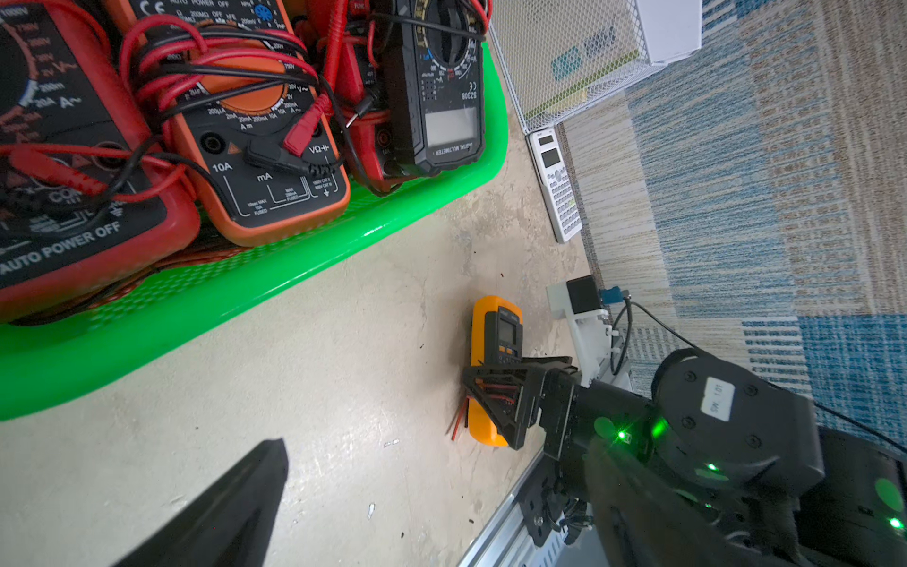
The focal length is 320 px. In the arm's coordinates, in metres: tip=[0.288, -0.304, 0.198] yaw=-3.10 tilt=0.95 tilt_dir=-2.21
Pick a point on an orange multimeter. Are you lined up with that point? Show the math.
Orange multimeter: at (496, 313)
Where the gripper would land, going straight down: (273, 395)
Gap right in the picture ≈ 0.197 m
Gap up in the picture ≈ 0.064 m
Picture right, in the arm's axes = (cos(yaw), sin(yaw)) = (cos(-3.10), sin(-3.10)) = (-0.999, -0.042)
Picture up, in the arm's axes = (-sin(yaw), cos(yaw)) = (0.042, -0.999)
Move = gap right × picture right + gap up × picture up = 0.197 × (-0.999, -0.042) + 0.064 × (0.042, -0.999) = (-0.194, -0.072) m
New position = tip + move = (0.288, -0.304) + (-0.194, -0.072) = (0.094, -0.376) m
Distance to move = √((-0.194)² + (-0.072)²) = 0.207 m
Lined up (within 0.02 m)? 0.207 ≥ 0.02, so no
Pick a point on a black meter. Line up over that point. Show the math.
Black meter: at (430, 60)
Where the gripper would land, going straight down: (273, 395)
Gap right in the picture ≈ 0.025 m
Gap up in the picture ≈ 0.175 m
Picture right, in the arm's axes = (cos(yaw), sin(yaw)) = (cos(-3.10), sin(-3.10)) = (-0.999, -0.042)
Picture up, in the arm's axes = (-sin(yaw), cos(yaw)) = (0.042, -0.999)
Move = gap right × picture right + gap up × picture up = 0.025 × (-0.999, -0.042) + 0.175 × (0.042, -0.999) = (-0.018, -0.176) m
New position = tip + move = (0.288, -0.304) + (-0.018, -0.176) = (0.270, -0.480) m
Distance to move = √((-0.018)² + (-0.176)²) = 0.177 m
Lined up already (within 0.02 m)? 0.177 ≥ 0.02, so no
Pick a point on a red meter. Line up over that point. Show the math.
Red meter: at (64, 99)
Where the gripper would land, going straight down: (273, 395)
Gap right in the picture ≈ -0.107 m
Gap up in the picture ≈ 0.118 m
Picture right, in the arm's axes = (cos(yaw), sin(yaw)) = (cos(-3.10), sin(-3.10)) = (-0.999, -0.042)
Picture up, in the arm's axes = (-sin(yaw), cos(yaw)) = (0.042, -0.999)
Move = gap right × picture right + gap up × picture up = -0.107 × (-0.999, -0.042) + 0.118 × (0.042, -0.999) = (0.112, -0.113) m
New position = tip + move = (0.288, -0.304) + (0.112, -0.113) = (0.400, -0.417) m
Distance to move = √(0.112² + (-0.113)²) = 0.159 m
Lined up already (within 0.02 m)? 0.159 ≥ 0.02, so no
